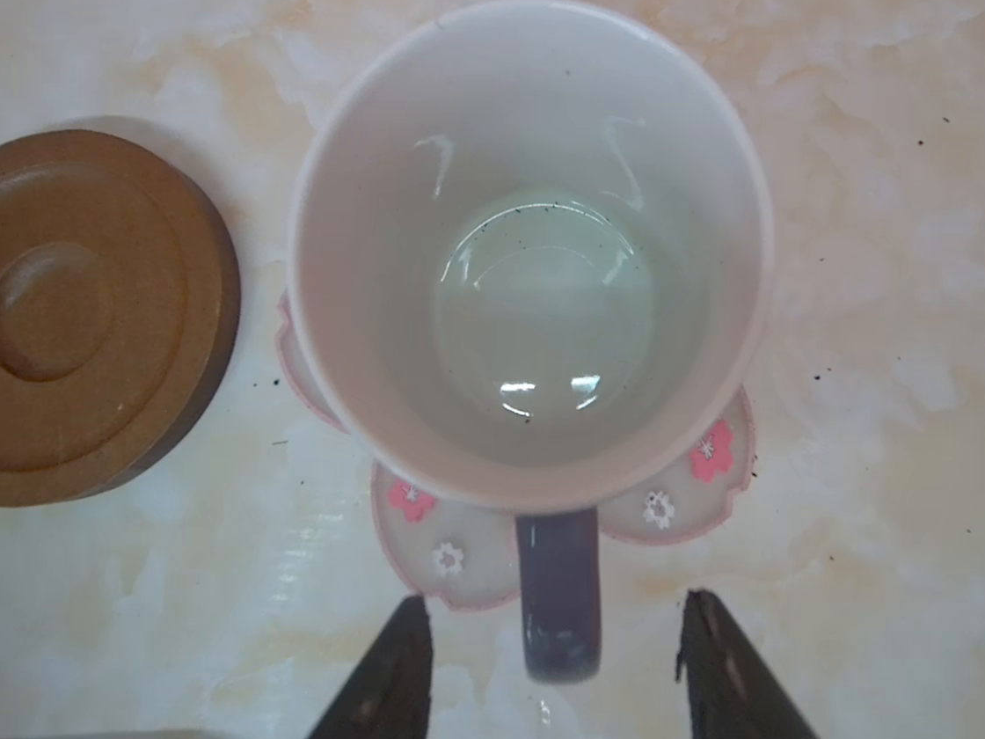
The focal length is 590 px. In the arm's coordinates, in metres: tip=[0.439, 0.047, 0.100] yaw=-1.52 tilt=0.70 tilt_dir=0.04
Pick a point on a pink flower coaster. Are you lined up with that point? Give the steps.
Pink flower coaster: at (451, 550)
Spot straight below the gripper: (553, 618)
Gap right in the image ~ -0.029 m
Gap up in the image ~ -0.001 m
Image right, in the arm's axes = (cos(yaw), sin(yaw)) = (cos(-1.52), sin(-1.52)) = (0.051, -0.999)
Image up, in the arm's axes = (-sin(yaw), cos(yaw)) = (0.999, 0.051)
Move = gap right * image right + gap up * image up = -0.029 * (0.051, -0.999) + (-0.001) * (0.999, 0.051) = (-0.002, 0.029) m
New position = tip + move = (0.439, 0.047) + (-0.002, 0.029) = (0.437, 0.076) m
Length of the move = sqrt((-0.002)**2 + 0.029**2) = 0.029 m
Lined up (within 0.02 m)? 0.029 >= 0.02, so no
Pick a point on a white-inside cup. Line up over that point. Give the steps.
White-inside cup: at (492, 103)
Spot straight below the gripper: (553, 618)
Gap right in the image ~ -0.014 m
Gap up in the image ~ 0.097 m
Image right, in the arm's axes = (cos(yaw), sin(yaw)) = (cos(-1.52), sin(-1.52)) = (0.051, -0.999)
Image up, in the arm's axes = (-sin(yaw), cos(yaw)) = (0.999, 0.051)
Move = gap right * image right + gap up * image up = -0.014 * (0.051, -0.999) + 0.097 * (0.999, 0.051) = (0.096, 0.019) m
New position = tip + move = (0.439, 0.047) + (0.096, 0.019) = (0.535, 0.066) m
Length of the move = sqrt(0.096**2 + 0.019**2) = 0.098 m
Lined up to begin with (within 0.02 m)? 0.098 >= 0.02, so no
